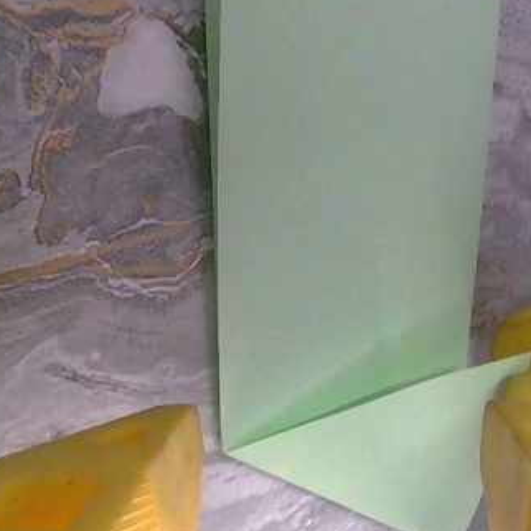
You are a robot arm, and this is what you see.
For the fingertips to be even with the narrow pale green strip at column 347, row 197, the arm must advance 7.5cm.
